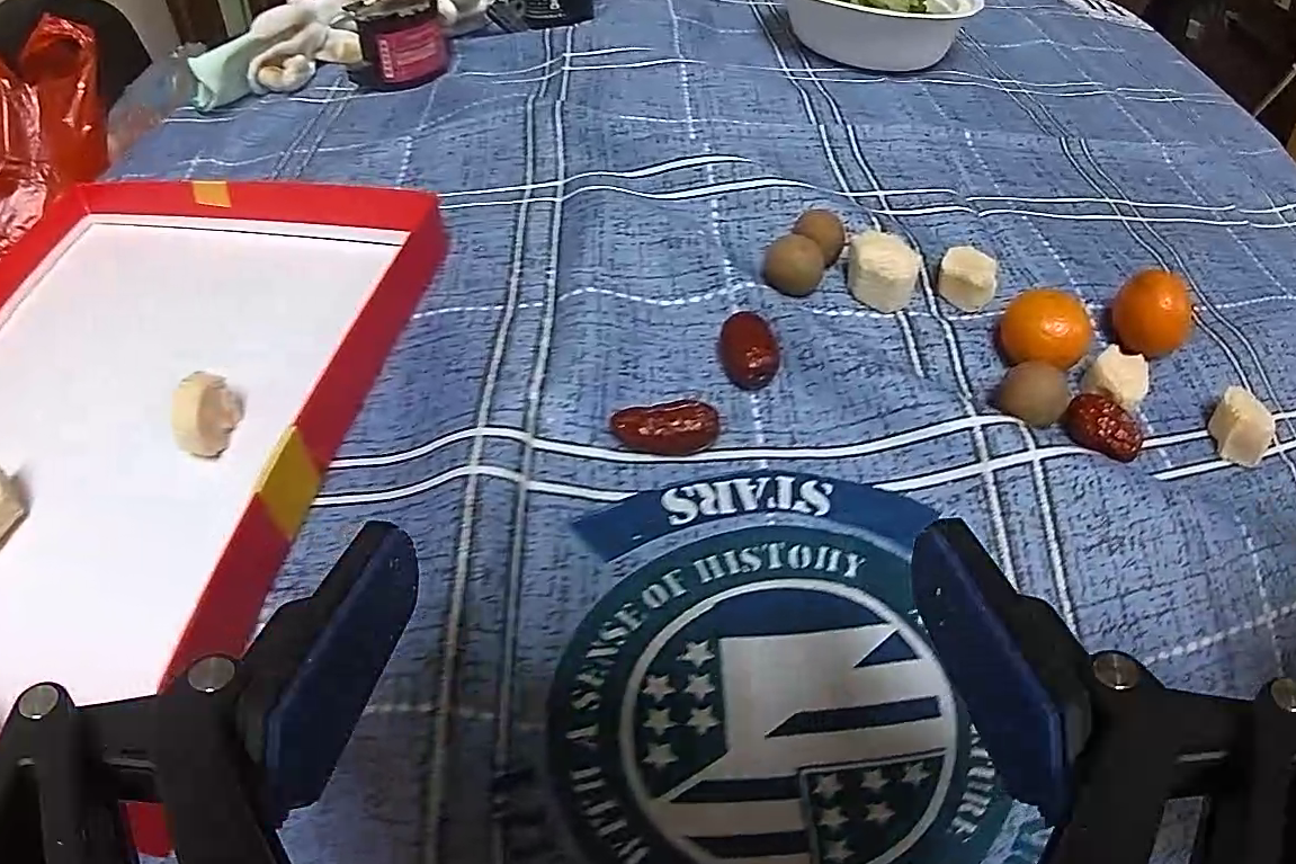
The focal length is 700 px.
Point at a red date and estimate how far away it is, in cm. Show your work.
Position in the image: (687, 427)
Edges: (615, 436), (719, 422)
Apparent size = √((719 − 615)² + (436 − 422)²) = 105 px
Physical size ≈ 3.1 cm
Depth = focal length × physical size ÷ apparent size = 700 × 3.1 ÷ 105 = 20.7 cm
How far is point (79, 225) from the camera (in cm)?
29.8
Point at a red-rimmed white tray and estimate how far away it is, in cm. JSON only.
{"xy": [143, 559], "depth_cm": 17.0}
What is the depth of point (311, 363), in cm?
23.4
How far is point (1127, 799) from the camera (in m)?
0.045
